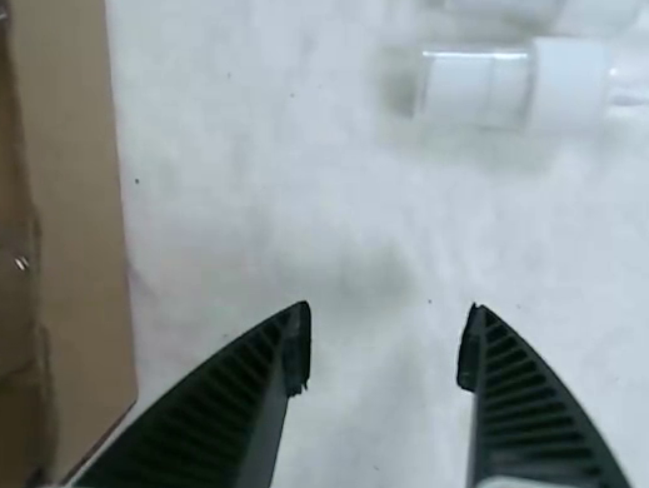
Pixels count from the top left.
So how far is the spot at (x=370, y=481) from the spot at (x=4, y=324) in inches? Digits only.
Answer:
3.9
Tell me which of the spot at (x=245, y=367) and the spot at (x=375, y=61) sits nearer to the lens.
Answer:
spot at (x=245, y=367)
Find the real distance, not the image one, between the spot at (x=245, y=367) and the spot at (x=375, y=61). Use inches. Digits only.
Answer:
3.1
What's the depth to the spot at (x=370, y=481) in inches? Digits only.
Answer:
5.8
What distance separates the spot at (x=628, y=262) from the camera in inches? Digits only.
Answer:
5.6
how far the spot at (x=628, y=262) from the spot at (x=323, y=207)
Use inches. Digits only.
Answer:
3.1
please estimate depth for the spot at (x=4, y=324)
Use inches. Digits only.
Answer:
5.6
